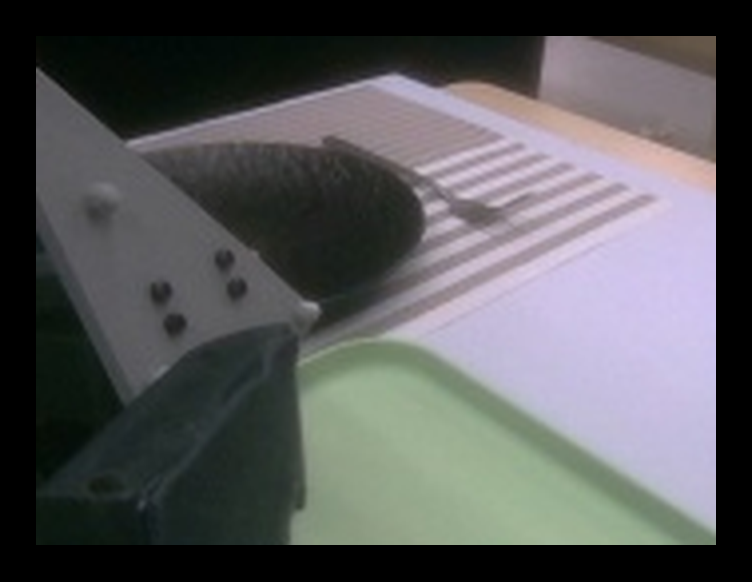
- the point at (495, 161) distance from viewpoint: 604 mm.
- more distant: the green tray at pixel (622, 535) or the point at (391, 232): The point at (391, 232).
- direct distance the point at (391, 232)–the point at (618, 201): 174 mm.
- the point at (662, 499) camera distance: 303 mm.
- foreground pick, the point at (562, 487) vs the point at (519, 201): The point at (562, 487).
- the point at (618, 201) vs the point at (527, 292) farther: The point at (618, 201).
